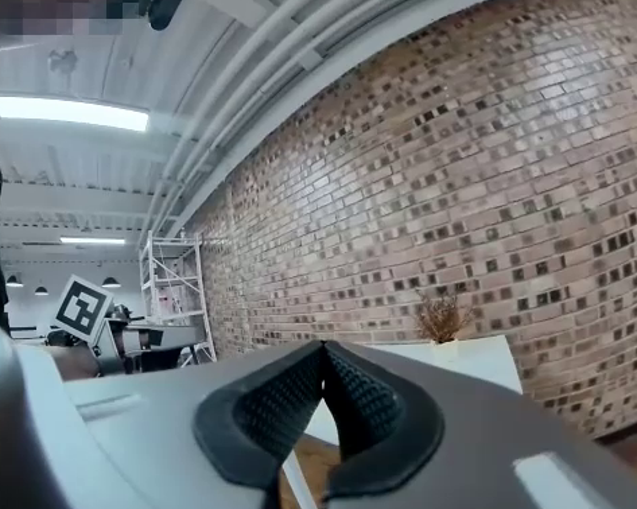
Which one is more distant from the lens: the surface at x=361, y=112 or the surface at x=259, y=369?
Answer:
surface at x=361, y=112
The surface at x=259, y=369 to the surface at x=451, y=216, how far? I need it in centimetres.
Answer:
90.5
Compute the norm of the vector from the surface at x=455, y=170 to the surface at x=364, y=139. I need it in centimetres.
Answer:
50.2
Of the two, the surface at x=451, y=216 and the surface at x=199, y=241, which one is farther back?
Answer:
surface at x=199, y=241
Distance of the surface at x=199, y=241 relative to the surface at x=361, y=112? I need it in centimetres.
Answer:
234.3
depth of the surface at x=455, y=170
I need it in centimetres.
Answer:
71.4
